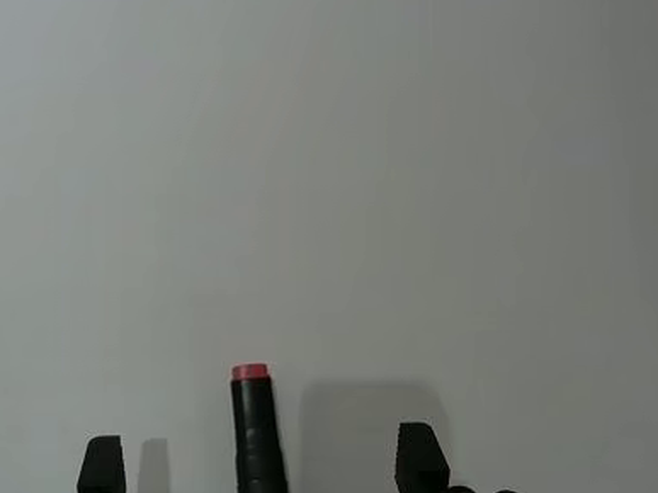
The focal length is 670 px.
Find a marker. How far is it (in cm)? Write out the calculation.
Position in the image: (257, 476)
Endpoints: (237, 478), (286, 474)
Span in pixels = √((286 - 237)² + (478 - 474)²) = 49 px
Physical span ≈ 1.6 cm
Distance from the camera = focal length × physical span / span in pixels = 670 × 1.6 / 49 = 21.9 cm
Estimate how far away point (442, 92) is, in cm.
29.3
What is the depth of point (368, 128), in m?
0.28
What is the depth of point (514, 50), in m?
0.30
